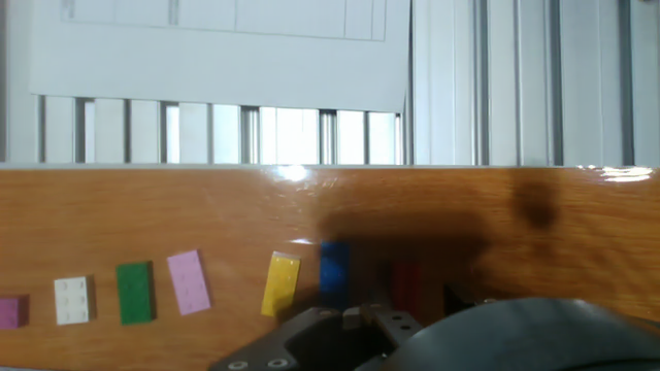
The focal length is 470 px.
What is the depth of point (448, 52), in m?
0.277
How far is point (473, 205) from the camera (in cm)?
27.4
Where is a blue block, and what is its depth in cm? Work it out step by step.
Pixel: (335, 251)
Endpoints: (320, 276), (348, 276)
Apparent span = 348 - 320 = 28 px
Actual span ≈ 1.6 cm
Distance from the camera = focal length · actual span / apparent span = 470 · 1.6 / 28 = 26.9 cm
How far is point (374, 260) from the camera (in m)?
0.269
